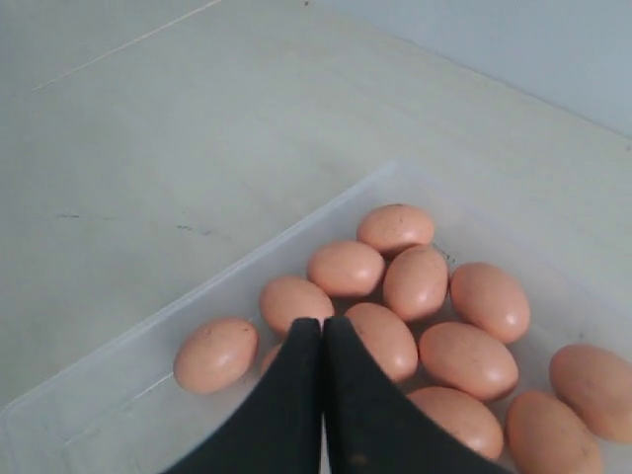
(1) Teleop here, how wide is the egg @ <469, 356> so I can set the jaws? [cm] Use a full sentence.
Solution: The width across the egg @ <469, 356> works out to 3.8 cm.
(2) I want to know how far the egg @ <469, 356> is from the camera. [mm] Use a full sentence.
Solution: Looking through the camera, the egg @ <469, 356> is about 286 mm away.
